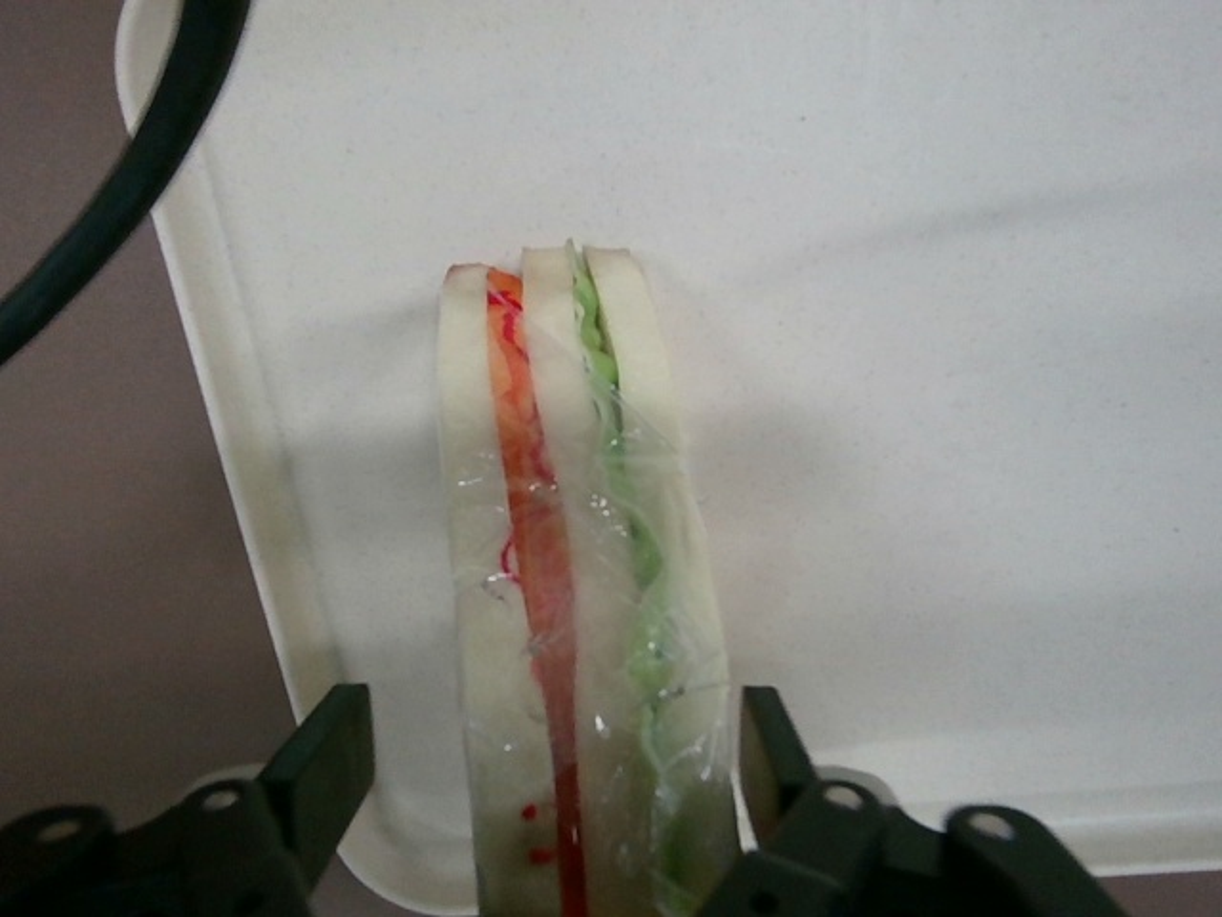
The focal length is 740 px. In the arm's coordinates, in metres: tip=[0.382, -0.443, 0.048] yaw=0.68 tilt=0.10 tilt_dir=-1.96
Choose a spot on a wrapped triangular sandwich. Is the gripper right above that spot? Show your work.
Wrapped triangular sandwich: pixel (573, 631)
Where the gripper would land: (561, 705)
Offset right in the image ≈ 0.007 m
Offset up in the image ≈ 0.029 m
Image right, in the arm's axes = (cos(yaw), sin(yaw)) = (cos(0.68), sin(0.68)) = (0.778, 0.629)
Image up, in the arm's axes = (-sin(yaw), cos(yaw)) = (-0.629, 0.778)
Move = offset right × image right + offset up × image up = 0.007 × (0.778, 0.629) + 0.029 × (-0.629, 0.778) = (-0.013, 0.027) m
Target = tip + move = (0.382, -0.443) + (-0.013, 0.027) = (0.369, -0.416) m
Distance to move = √((-0.013)² + 0.027²) = 0.030 m
Lined up (within 0.02 m)? 0.030 ≥ 0.02, so no
